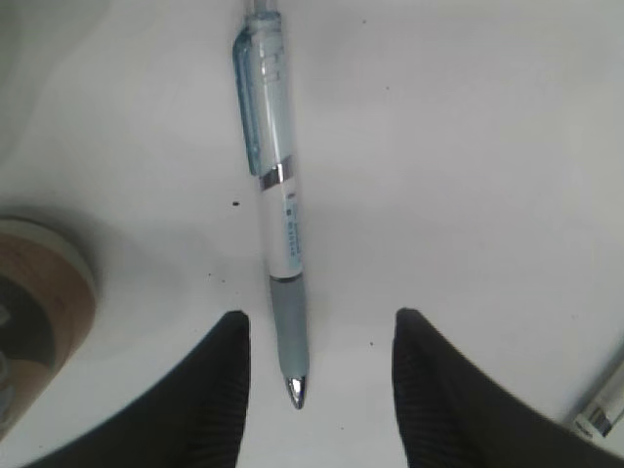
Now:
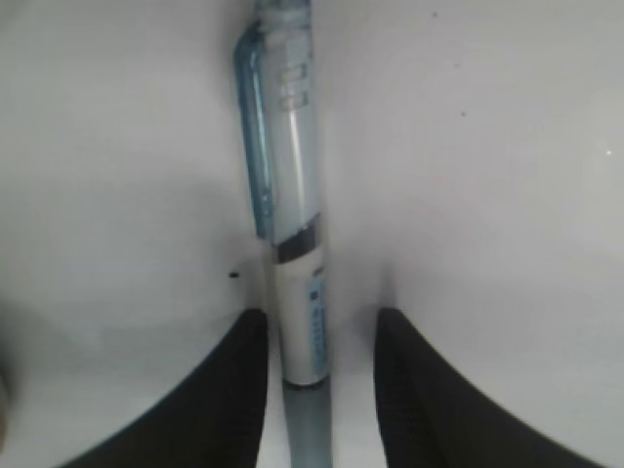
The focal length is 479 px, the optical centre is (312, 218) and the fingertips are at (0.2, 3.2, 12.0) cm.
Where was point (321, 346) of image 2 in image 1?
[295, 250]
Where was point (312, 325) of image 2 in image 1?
[288, 234]
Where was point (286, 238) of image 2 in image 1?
[268, 171]
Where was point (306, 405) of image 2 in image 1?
[285, 293]
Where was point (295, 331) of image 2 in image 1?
[276, 238]
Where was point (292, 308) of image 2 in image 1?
[273, 221]
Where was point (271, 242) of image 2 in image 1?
[259, 176]
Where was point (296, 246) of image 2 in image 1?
[275, 176]
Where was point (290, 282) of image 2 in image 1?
[272, 202]
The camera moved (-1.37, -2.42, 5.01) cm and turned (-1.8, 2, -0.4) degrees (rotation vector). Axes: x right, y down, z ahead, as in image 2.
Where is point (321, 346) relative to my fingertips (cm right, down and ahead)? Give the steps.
In image 1: (295, 250)
Lens distortion: small
Without the rotation = (295, 250) rotated by (1.8, -2, 0.4) degrees = (278, 235)
Shift in y = 235 - 346 = -111 px
Pixels from centre = 235 - 218 = 17 px
Depth = (focal length * move down - pixels from centre * move ahead) / shift = (479 * (-2.42) - 17 * 5.01) / (-111) = (-1159.18 - 85.17) / (-111) = -1244.35 / (-111) = 11.2 cm
Right of the camera = (x - centre x) * depth / focal length = (321 - 312) * 11.2 / 479 = 0.2 cm
Down from the camera = (y - centre y) * depth / focal length = (346 - 218) * 11.2 / 479 = 3.0 cm
Offset = (right, down, depth) - fingertips = (0.2, 3.0, 11.2) - (0.2, 3.2, 12.0) = (0.0, -0.2, -0.8) cm
Between the fingers? yes
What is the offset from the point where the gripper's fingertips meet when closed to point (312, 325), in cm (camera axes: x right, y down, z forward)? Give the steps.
In image 1: (288, 234)
Lens distortion: small
Without the rotation = (288, 234) rotated by (1.8, -2, 0.4) degrees = (271, 219)
Shift in y = 219 - 325 = -106 px
Pixels from centre = 219 - 218 = 1 px
Depth = (focal length * move down - pixels from centre * move ahead) / shift = (479 * (-2.42) - 1 * 5.01) / (-106) = (-1159.18 - 5.01) / (-106) = -1164.19 / (-106) = 11.0 cm
Right of the camera = (x - centre x) * depth / focal length = (312 - 312) * 11.0 / 479 = 0.0 cm
Down from the camera = (y - centre y) * depth / focal length = (325 - 218) * 11.0 / 479 = 2.5 cm
Offset = (right, down, depth) - fingertips = (0.0, 2.5, 11.0) - (0.2, 3.2, 12.0) = (-0.2, -0.7, -1.0) cm
Between the fingers? maybe
